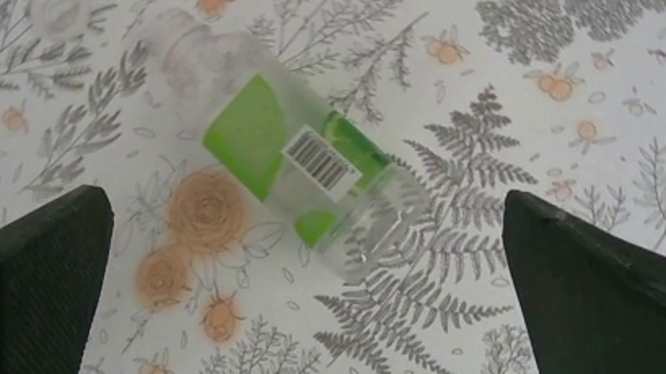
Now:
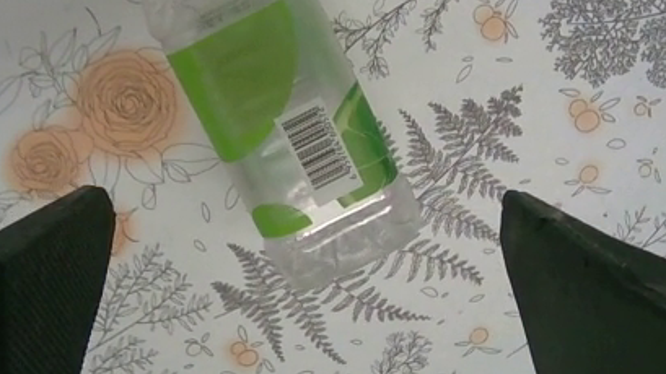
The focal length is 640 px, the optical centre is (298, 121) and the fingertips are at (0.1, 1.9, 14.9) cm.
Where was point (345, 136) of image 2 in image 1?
[335, 145]
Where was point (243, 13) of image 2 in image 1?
[236, 92]
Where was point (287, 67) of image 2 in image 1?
[276, 114]
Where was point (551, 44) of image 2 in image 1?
[498, 47]
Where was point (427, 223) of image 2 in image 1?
[468, 222]
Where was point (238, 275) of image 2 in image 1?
[332, 321]
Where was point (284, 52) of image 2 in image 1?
[271, 105]
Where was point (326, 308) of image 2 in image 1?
[416, 327]
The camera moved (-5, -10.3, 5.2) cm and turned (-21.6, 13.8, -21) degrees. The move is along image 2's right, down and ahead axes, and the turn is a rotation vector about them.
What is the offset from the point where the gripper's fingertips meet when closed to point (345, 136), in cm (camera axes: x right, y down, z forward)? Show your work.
Same point in image 1: (335, 145)
Lens distortion: small
Without the rotation = (335, 145) rotated by (21.6, -13.8, 21) degrees = (214, -119)
Shift in y = -119 - 136 = -255 px
Pixels from centre = -119 - 121 = -240 px
Depth = (focal length × move down - pixels from centre × move ahead) / shift = (640 × (-10.3) - (-240) × 5.2) / (-255) = (-6592 - (-1248)) / (-255) = -5344 / (-255) = 21.0 cm
Right of the camera = (x - centre x) × depth / focal length = (345 - 298) × 21.0 / 640 = 1.5 cm
Down from the camera = (y - centre y) × depth / focal length = (136 - 121) × 21.0 / 640 = 0.5 cm
Offset = (right, down, depth) - fingertips = (1.5, 0.5, 21.0) - (0.1, 1.9, 14.9) = (1.4, -1.4, 6.1) cm
Between the fingers? no
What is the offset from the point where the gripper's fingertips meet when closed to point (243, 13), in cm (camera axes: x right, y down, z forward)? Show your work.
Same point in image 1: (236, 92)
Lens distortion: small
Without the rotation = (236, 92) rotated by (21.6, -13.8, 21) degrees = (126, -227)
Shift in y = -227 - 13 = -240 px
Pixels from centre = -227 - 121 = -348 px
Depth = (focal length × move down - pixels from centre × move ahead) / shift = (640 × (-10.3) - (-348) × 5.2) / (-240) = (-6592 - (-1809.6)) / (-240) = -4782.4 / (-240) = 19.9 cm
Right of the camera = (x - centre x) × depth / focal length = (243 - 298) × 19.9 / 640 = -1.7 cm
Down from the camera = (y - centre y) × depth / focal length = (13 - 121) × 19.9 / 640 = -3.4 cm
Offset = (right, down, depth) - fingertips = (-1.7, -3.4, 19.9) - (0.1, 1.9, 14.9) = (-1.8, -5.3, 5.0) cm
Between the fingers? no
